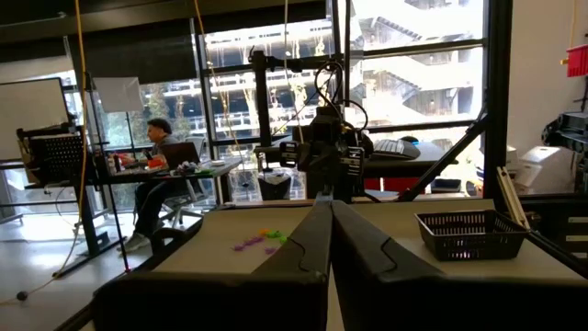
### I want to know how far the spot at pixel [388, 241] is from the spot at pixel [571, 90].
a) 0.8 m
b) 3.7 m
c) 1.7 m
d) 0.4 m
b) 3.7 m

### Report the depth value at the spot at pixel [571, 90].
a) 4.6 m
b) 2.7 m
b) 2.7 m

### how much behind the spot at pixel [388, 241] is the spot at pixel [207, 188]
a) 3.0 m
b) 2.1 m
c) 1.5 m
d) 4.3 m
a) 3.0 m

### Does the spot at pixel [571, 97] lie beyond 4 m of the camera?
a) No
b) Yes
a) No

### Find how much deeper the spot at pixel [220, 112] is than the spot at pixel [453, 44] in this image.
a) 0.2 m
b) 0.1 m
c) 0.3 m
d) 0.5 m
d) 0.5 m

